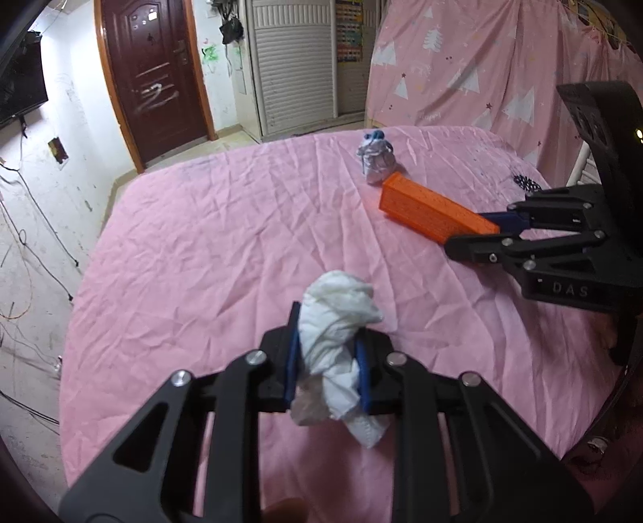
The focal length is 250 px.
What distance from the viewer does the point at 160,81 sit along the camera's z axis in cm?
144.5

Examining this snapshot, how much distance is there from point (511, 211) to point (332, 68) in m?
2.258

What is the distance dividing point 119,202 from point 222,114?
239.1 cm

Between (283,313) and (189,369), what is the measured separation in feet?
0.208

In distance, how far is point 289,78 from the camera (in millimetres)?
1618

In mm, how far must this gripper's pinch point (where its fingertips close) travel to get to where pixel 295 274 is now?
37

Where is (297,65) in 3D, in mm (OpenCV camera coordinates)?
(-221, -1520, 1564)

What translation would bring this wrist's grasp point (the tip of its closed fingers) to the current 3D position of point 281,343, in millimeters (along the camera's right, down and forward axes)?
(-16, -2, -43)

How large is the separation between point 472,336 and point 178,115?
262.1cm

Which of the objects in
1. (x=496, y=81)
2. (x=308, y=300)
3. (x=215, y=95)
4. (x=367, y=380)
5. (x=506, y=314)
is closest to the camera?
(x=367, y=380)

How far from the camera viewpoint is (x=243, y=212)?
19.4 centimetres

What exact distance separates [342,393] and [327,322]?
2.8 cm

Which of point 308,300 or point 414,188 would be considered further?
point 414,188

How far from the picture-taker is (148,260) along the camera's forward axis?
0.161 metres

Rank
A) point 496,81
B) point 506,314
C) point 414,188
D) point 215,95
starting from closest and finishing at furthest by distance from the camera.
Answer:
point 506,314, point 414,188, point 496,81, point 215,95

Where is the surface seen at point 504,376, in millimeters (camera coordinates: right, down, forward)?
(100, 68, 99)

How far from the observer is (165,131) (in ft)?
5.937

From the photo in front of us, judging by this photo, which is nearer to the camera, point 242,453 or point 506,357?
point 242,453

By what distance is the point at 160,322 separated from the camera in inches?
5.02

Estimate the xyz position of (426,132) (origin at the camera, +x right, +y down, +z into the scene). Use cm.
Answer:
(14.7, -17.5, 30.4)

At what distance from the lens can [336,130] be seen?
82.21 inches

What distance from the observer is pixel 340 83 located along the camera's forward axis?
1.915 m

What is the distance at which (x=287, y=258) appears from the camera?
0.161 m

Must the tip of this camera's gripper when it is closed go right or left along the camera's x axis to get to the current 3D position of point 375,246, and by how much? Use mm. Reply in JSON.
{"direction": "right", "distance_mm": 34}

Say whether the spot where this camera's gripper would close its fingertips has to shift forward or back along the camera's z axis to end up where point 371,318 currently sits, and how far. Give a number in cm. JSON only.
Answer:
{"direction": "back", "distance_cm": 3.4}

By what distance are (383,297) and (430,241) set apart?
0.204 ft
